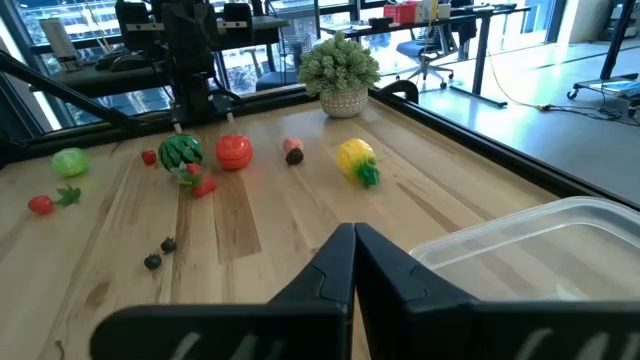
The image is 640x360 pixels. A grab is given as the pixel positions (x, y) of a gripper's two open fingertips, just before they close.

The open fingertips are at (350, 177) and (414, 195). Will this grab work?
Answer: No

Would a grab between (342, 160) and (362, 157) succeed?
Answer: No

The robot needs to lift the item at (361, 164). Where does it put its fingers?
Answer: [[343, 175], [380, 160]]

